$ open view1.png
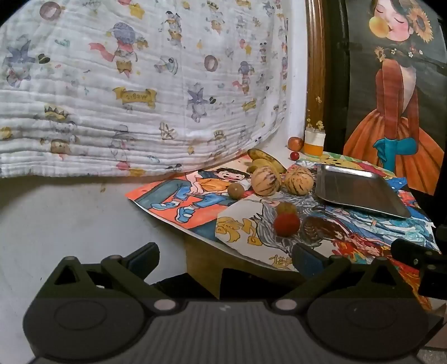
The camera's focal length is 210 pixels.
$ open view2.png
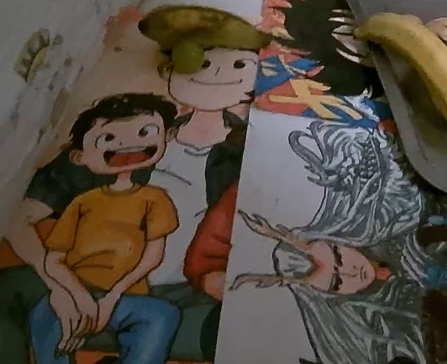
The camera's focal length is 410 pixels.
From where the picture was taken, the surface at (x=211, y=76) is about 31.5 centimetres away.
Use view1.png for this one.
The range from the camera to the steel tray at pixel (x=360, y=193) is 40.2 centimetres.
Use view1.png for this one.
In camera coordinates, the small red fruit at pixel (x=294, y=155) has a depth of 65.1 centimetres.
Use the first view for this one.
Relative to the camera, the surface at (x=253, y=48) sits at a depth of 43.7 centimetres.
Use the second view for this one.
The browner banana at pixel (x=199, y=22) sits 30.2 centimetres from the camera.
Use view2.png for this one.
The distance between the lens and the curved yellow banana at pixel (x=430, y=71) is 26.4 centimetres.
